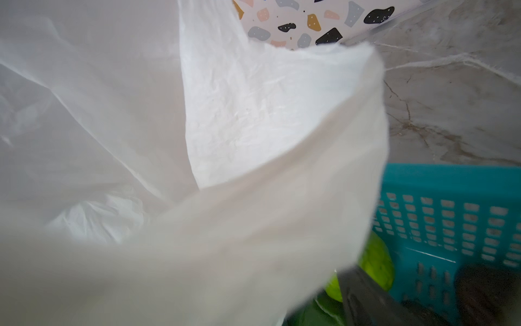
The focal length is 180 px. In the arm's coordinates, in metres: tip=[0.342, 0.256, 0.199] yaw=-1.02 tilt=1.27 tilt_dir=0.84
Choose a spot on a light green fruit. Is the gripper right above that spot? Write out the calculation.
Light green fruit: at (375, 262)
Going straight down, the gripper lands at: (365, 293)
Offset right in the picture ≈ 0.031 m
Offset up in the picture ≈ 0.016 m
Picture right, in the arm's axes = (cos(yaw), sin(yaw)) = (cos(-1.02), sin(-1.02)) = (0.523, -0.852)
Picture up, in the arm's axes = (-sin(yaw), cos(yaw)) = (0.852, 0.523)
Move = offset right · picture right + offset up · picture up = 0.031 · (0.523, -0.852) + 0.016 · (0.852, 0.523) = (0.030, -0.018) m
New position = tip + move = (0.342, 0.256) + (0.030, -0.018) = (0.372, 0.238) m
Length of the move = √(0.030² + (-0.018)²) = 0.035 m
Lined up (within 0.02 m)? 0.035 ≥ 0.02, so no
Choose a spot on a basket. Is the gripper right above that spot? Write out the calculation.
Basket: at (447, 218)
Going straight down, the gripper lands at: (365, 293)
Offset right in the picture ≈ 0.090 m
Offset up in the picture ≈ 0.033 m
Picture right, in the arm's axes = (cos(yaw), sin(yaw)) = (cos(-1.02), sin(-1.02)) = (0.523, -0.852)
Picture up, in the arm's axes = (-sin(yaw), cos(yaw)) = (0.852, 0.523)
Move = offset right · picture right + offset up · picture up = 0.090 · (0.523, -0.852) + 0.033 · (0.852, 0.523) = (0.075, -0.059) m
New position = tip + move = (0.342, 0.256) + (0.075, -0.059) = (0.417, 0.197) m
Length of the move = √(0.075² + (-0.059)²) = 0.095 m
Lined up (within 0.02 m)? 0.095 ≥ 0.02, so no
